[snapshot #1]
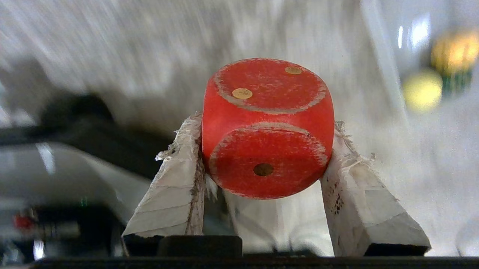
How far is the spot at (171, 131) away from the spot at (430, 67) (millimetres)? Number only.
557

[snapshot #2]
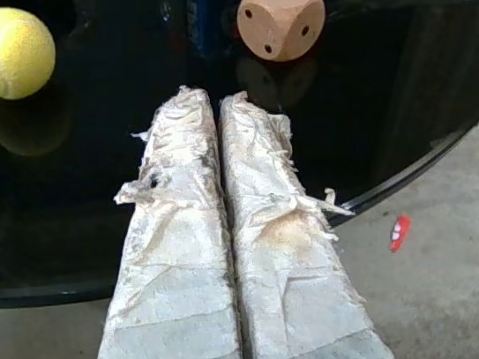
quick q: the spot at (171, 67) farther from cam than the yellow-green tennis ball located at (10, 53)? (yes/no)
yes

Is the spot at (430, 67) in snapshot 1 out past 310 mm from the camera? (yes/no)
yes

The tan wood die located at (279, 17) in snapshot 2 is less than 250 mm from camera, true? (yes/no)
no

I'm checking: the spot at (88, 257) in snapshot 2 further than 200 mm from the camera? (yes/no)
yes

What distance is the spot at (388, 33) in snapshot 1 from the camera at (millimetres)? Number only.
454

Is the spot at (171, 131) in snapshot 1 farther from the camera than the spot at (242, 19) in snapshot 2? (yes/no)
yes

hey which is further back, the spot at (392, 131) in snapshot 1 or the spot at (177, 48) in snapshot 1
spot at (392, 131) in snapshot 1

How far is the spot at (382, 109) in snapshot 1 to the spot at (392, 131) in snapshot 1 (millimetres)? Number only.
67

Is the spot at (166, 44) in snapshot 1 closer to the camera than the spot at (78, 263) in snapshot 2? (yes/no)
no

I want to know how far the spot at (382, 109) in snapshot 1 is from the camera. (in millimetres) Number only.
525

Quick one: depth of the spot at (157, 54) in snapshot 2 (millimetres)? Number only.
452

